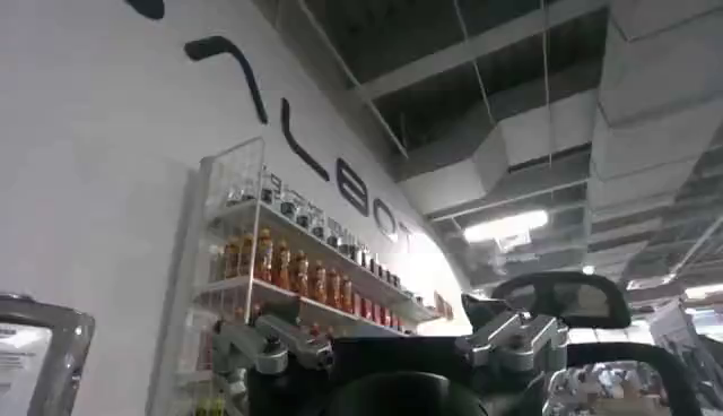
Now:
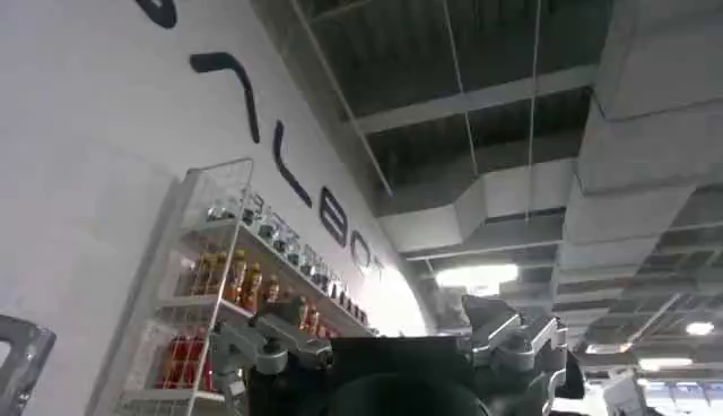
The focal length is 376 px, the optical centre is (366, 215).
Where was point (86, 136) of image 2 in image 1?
[98, 138]
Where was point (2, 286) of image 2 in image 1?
[50, 290]
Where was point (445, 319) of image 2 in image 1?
[479, 275]
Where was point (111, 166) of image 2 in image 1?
[127, 165]
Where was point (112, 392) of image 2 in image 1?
[168, 377]
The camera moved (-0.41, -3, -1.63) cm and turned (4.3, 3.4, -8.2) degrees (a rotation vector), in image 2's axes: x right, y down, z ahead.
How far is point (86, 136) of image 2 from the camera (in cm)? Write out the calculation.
Match in image 1: (98, 138)
Lens distortion: small
With the camera's turn undone = (98, 138) rotated by (-4.3, -3.4, 8.2) degrees = (80, 124)
Disparity in y = 124 - 136 = -12 px
Pixels from centre = 124 - 215 = -91 px
Depth = (focal length · move down - pixels from centre · move ahead) / disparity = (376 · (-3) - (-91) · (-1.63)) / (-12) = (-1128 - 148.33) / (-12) = -1276.33 / (-12) = 106.4 cm
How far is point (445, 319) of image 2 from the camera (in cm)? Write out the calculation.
Match in image 1: (479, 275)
Lens distortion: small
With the camera's turn undone = (479, 275) rotated by (-4.3, -3.4, 8.2) degrees = (445, 317)
Disparity in y = 317 - 319 = -2 px, too small to triangulate
Estimated depth ≈ 436.4 cm
